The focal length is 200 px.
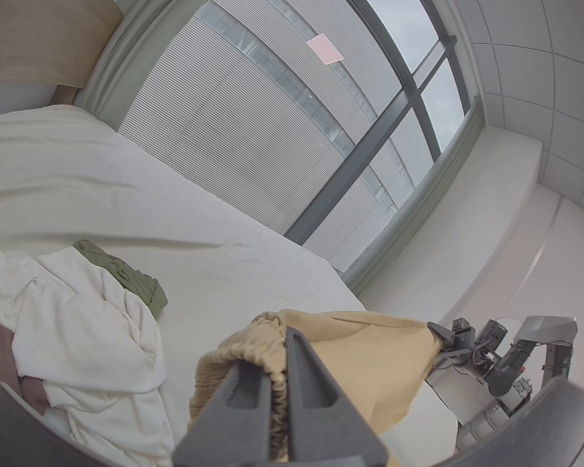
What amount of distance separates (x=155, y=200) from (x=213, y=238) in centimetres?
21.8

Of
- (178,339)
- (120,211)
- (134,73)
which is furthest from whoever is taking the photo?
(134,73)

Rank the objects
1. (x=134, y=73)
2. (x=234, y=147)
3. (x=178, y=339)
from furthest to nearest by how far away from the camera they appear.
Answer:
(x=234, y=147)
(x=134, y=73)
(x=178, y=339)

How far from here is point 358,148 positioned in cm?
145.7

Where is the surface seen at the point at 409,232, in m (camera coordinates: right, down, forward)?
(1.198, -0.004, 1.922)

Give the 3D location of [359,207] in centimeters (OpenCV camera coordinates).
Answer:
(57.5, -21.8, 167.2)

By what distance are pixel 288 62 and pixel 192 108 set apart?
2.048 feet

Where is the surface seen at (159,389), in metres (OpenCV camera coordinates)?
(-0.158, 0.197, 0.182)

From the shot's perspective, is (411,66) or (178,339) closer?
(178,339)

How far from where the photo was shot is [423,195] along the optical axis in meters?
1.745

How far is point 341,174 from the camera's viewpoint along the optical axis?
1.483 m

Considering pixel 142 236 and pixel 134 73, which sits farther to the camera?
pixel 134 73

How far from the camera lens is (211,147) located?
3.397ft

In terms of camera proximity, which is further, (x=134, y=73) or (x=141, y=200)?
(x=134, y=73)

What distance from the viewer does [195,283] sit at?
39.7 centimetres

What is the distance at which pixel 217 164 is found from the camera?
43.17 inches

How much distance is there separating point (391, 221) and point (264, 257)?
1476 millimetres

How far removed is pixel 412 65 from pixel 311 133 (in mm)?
1167

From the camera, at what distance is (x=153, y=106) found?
2.557 feet

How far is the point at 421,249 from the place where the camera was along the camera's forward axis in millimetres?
1921

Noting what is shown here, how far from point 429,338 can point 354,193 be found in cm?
141.5

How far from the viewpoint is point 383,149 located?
58.78 inches

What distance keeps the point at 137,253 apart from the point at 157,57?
91.1cm
